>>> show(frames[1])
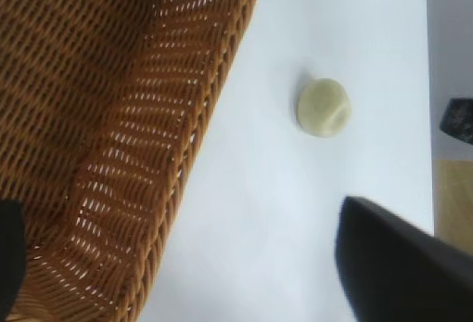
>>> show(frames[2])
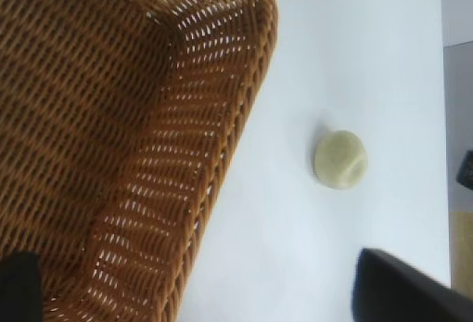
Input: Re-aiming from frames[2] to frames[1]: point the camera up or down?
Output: down
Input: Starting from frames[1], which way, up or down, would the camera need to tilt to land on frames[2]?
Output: up
